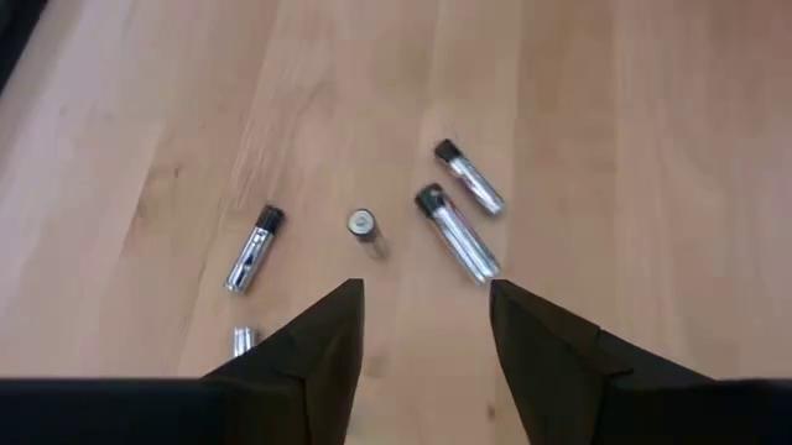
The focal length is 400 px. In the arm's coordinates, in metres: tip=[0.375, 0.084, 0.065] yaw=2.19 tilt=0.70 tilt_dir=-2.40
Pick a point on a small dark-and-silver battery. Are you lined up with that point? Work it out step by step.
Small dark-and-silver battery: at (361, 223)
Where the gripper would land, going straight down: (439, 324)
Offset right in the image ≈ -0.026 m
Offset up in the image ≈ 0.032 m
Image right, in the arm's axes = (cos(yaw), sin(yaw)) = (cos(2.19), sin(2.19)) = (-0.580, 0.814)
Image up, in the arm's axes = (-sin(yaw), cos(yaw)) = (-0.814, -0.580)
Move = offset right · image right + offset up · image up = -0.026 · (-0.580, 0.814) + 0.032 · (-0.814, -0.580) = (-0.011, -0.040) m
Target = tip + move = (0.375, 0.084) + (-0.011, -0.040) = (0.364, 0.044) m
Distance to move = √((-0.011)² + (-0.040)²) = 0.041 m
Lined up (within 0.02 m)? 0.041 ≥ 0.02, so no
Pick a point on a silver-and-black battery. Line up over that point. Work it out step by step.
Silver-and-black battery: at (449, 155)
Where the gripper would land, going straight down: (439, 324)
Offset right in the image ≈ 0.008 m
Offset up in the image ≈ 0.077 m
Image right, in the arm's axes = (cos(yaw), sin(yaw)) = (cos(2.19), sin(2.19)) = (-0.580, 0.814)
Image up, in the arm's axes = (-sin(yaw), cos(yaw)) = (-0.814, -0.580)
Move = offset right · image right + offset up · image up = 0.008 · (-0.580, 0.814) + 0.077 · (-0.814, -0.580) = (-0.067, -0.038) m
Target = tip + move = (0.375, 0.084) + (-0.067, -0.038) = (0.308, 0.046) m
Distance to move = √((-0.067)² + (-0.038)²) = 0.077 m
Lined up before moving (within 0.02 m)? 0.077 ≥ 0.02, so no
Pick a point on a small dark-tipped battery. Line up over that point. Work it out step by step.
Small dark-tipped battery: at (270, 218)
Where the gripper would land, going straight down: (439, 324)
Offset right in the image ≈ -0.077 m
Offset up in the image ≈ 0.049 m
Image right, in the arm's axes = (cos(yaw), sin(yaw)) = (cos(2.19), sin(2.19)) = (-0.580, 0.814)
Image up, in the arm's axes = (-sin(yaw), cos(yaw)) = (-0.814, -0.580)
Move = offset right · image right + offset up · image up = -0.077 · (-0.580, 0.814) + 0.049 · (-0.814, -0.580) = (0.005, -0.091) m
Target = tip + move = (0.375, 0.084) + (0.005, -0.091) = (0.380, -0.007) m
Distance to move = √(0.005² + (-0.091)²) = 0.091 m
Lined up before moving (within 0.02 m)? 0.091 ≥ 0.02, so no
